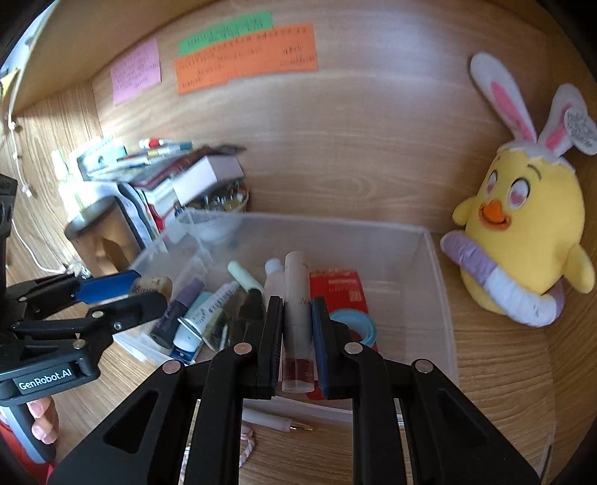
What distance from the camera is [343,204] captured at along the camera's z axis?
309 millimetres

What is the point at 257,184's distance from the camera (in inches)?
12.90

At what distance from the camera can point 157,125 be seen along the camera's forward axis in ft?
0.984

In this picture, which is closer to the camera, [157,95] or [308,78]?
[308,78]

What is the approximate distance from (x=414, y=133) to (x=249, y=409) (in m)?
0.321

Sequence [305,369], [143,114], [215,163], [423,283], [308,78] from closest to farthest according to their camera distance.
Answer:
[305,369] < [423,283] < [308,78] < [215,163] < [143,114]

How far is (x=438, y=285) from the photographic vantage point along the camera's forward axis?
0.137 meters

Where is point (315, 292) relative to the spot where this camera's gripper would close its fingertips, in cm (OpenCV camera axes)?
(1.7, 0.2, 6.8)

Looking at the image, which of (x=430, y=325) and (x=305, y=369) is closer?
(x=305, y=369)

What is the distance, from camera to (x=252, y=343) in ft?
0.283

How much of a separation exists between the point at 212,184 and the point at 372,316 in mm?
233

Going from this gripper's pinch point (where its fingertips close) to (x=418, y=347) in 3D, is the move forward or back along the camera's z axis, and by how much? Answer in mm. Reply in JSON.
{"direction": "forward", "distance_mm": 21}

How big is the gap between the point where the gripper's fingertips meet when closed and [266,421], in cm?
9.4

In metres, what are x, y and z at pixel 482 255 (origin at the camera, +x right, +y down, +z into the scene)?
(0.158, 0.006, 0.147)

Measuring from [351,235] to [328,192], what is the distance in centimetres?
11.7

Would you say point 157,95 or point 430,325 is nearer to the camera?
point 430,325

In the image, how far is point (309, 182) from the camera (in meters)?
0.304

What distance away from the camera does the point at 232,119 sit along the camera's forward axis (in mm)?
273

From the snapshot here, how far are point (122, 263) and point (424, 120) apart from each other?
405 millimetres

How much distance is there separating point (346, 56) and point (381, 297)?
0.881 feet

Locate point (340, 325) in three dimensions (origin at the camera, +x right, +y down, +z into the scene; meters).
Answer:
(0.020, 0.035, 0.098)

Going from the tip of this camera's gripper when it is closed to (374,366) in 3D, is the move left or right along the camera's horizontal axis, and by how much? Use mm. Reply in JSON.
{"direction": "right", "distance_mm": 26}

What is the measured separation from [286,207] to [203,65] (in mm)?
249

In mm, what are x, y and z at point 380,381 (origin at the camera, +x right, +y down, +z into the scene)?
(27, 42, 60)

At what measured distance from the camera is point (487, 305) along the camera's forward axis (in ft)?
0.532

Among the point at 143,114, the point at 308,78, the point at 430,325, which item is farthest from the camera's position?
the point at 143,114

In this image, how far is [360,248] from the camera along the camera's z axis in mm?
215
